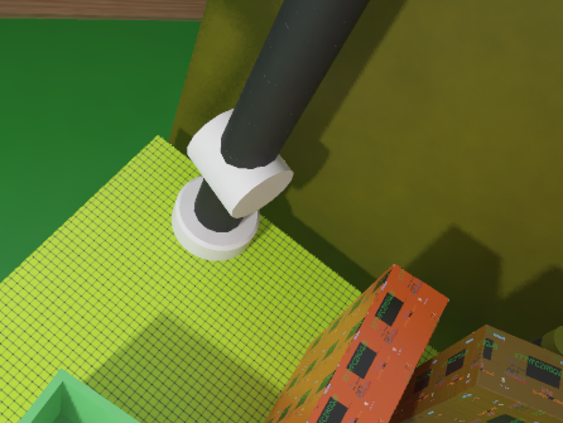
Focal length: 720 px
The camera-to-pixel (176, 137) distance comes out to 95.6 centimeters.
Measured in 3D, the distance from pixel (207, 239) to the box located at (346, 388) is 28.7 centimeters.
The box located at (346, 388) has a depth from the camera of 55.3 centimeters.
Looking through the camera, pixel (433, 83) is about 67.1 centimeters away.
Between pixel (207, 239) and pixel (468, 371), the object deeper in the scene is pixel (207, 239).
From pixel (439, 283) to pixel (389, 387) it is 30.6 centimeters.
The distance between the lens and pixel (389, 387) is 56.4 centimeters.
